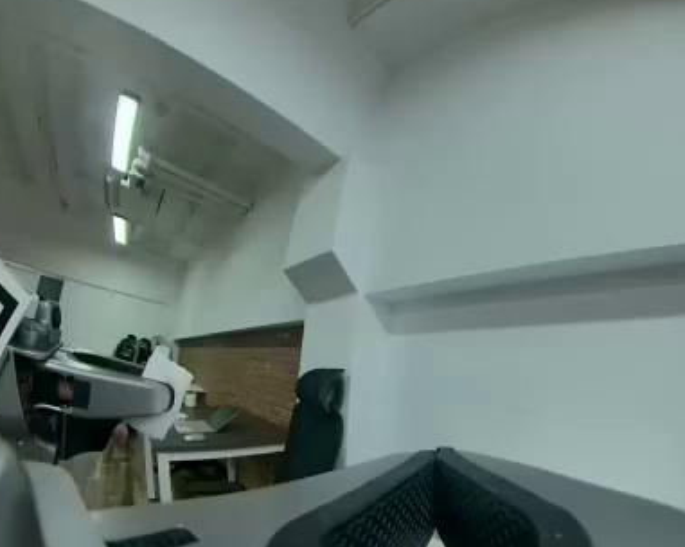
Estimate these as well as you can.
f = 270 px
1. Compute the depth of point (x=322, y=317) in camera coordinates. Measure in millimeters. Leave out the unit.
1266
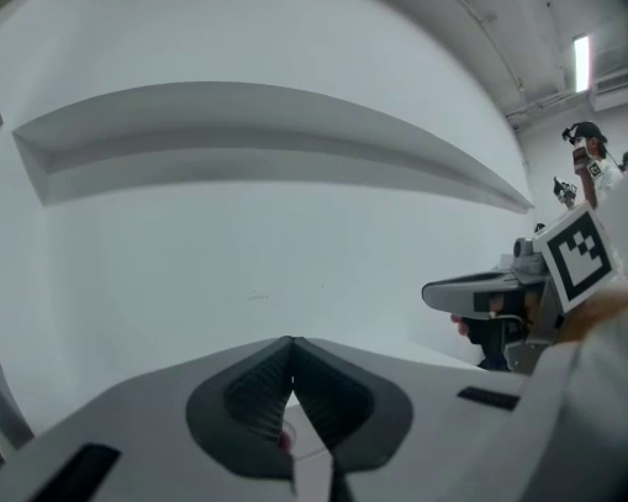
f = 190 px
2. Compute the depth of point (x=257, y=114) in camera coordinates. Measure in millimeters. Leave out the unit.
360
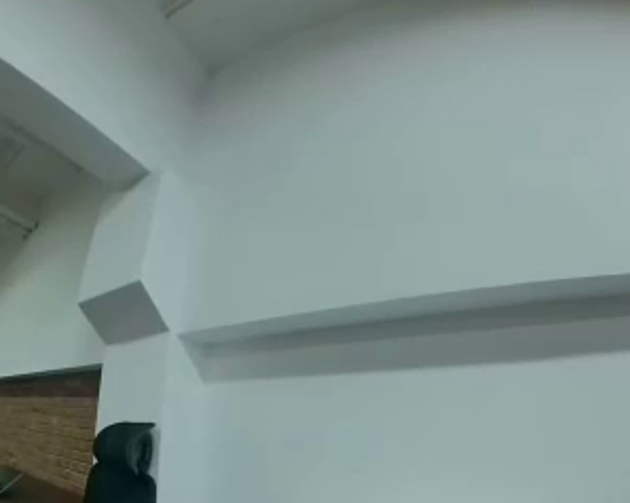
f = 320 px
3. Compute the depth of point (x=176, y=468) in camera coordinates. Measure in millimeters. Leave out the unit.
788
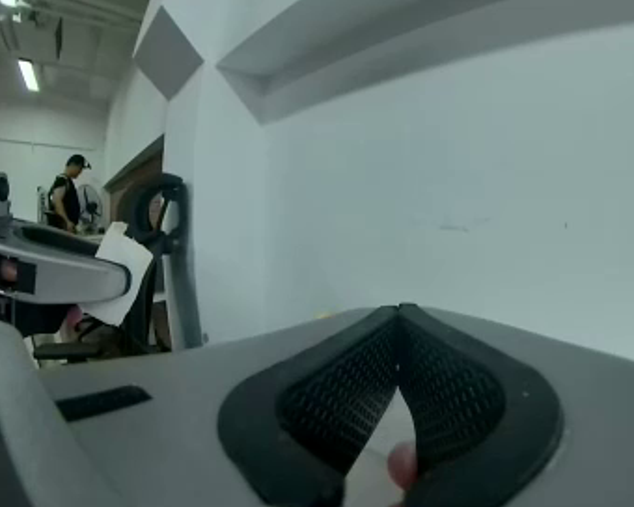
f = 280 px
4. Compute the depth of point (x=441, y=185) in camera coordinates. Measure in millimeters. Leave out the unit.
420
